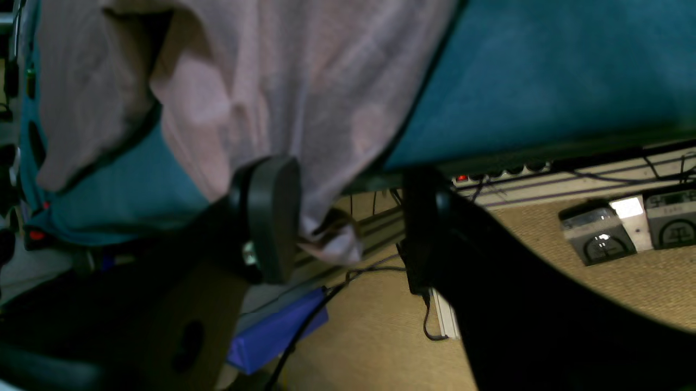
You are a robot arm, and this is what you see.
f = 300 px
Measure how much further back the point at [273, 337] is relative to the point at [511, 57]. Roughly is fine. ~27 centimeters
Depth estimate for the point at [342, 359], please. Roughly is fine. ~116 centimeters
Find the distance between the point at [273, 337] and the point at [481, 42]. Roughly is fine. ~37 centimeters
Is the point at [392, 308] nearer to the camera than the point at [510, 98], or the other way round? the point at [510, 98]
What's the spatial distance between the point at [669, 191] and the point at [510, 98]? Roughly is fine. ~73 centimeters
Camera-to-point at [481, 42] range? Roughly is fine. ~8 centimeters
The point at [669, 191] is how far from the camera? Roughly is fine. ~55 centimeters
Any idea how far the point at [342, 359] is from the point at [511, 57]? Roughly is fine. ~128 centimeters
